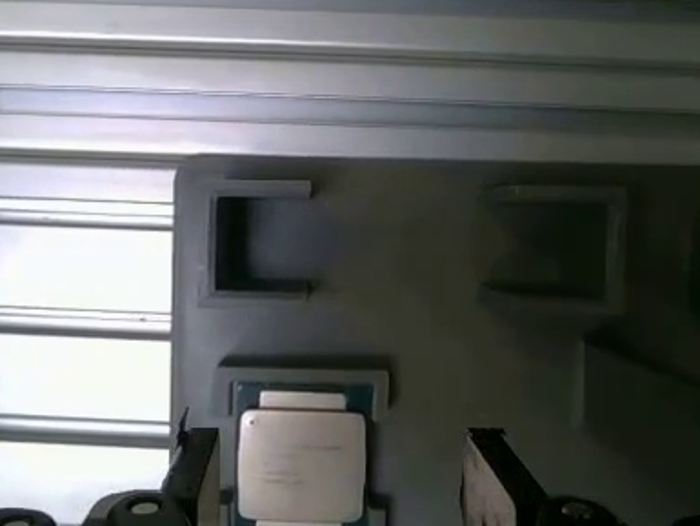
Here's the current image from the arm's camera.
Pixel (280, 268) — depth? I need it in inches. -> 9.8 in.
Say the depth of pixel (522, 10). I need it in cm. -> 25.6 cm.
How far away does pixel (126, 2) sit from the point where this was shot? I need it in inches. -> 9.7 in.
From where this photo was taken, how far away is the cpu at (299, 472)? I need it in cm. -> 24.1 cm.
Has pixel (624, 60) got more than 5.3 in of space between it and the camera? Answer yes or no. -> Yes.
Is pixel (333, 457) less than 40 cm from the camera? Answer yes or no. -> Yes.
